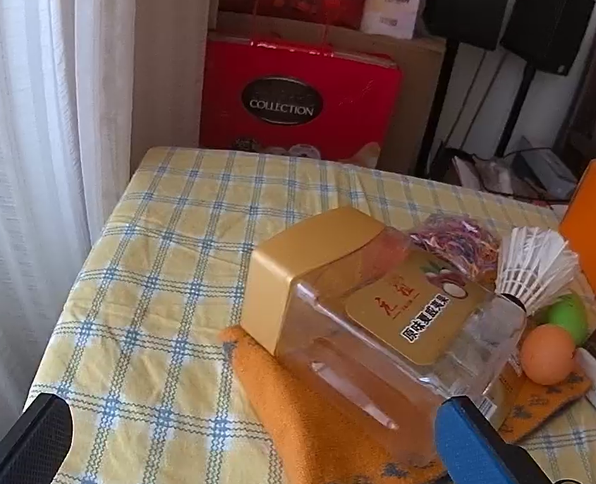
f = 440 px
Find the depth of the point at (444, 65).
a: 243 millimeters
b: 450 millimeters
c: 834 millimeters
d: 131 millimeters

c: 834 millimeters

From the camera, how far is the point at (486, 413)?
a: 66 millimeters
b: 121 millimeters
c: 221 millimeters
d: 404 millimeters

c: 221 millimeters

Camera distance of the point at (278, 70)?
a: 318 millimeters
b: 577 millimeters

b: 577 millimeters

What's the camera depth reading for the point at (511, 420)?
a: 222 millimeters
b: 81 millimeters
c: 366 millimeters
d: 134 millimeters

a: 222 millimeters

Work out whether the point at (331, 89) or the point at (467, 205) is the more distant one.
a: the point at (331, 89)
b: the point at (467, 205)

a: the point at (331, 89)

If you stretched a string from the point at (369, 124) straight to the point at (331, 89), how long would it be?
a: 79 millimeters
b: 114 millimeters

a: 79 millimeters

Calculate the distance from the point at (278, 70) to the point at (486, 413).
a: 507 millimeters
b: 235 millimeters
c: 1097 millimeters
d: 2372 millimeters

a: 507 millimeters

